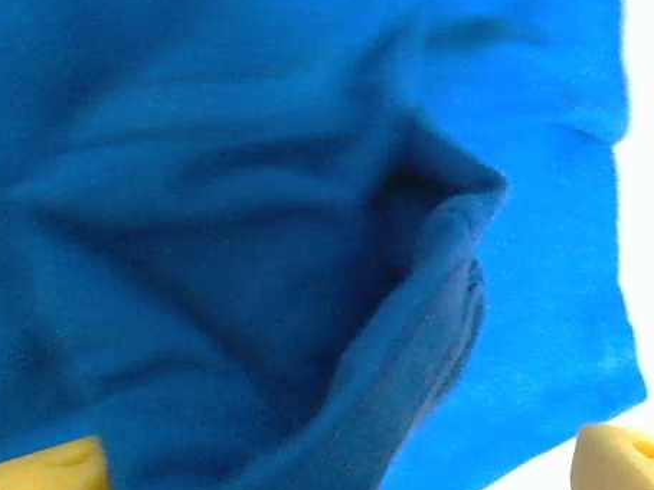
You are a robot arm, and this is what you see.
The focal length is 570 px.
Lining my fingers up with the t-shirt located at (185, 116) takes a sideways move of 4 cm to the left.
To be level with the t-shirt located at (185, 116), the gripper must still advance 5 cm.
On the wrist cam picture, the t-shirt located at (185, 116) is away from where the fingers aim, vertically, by 4 cm up.
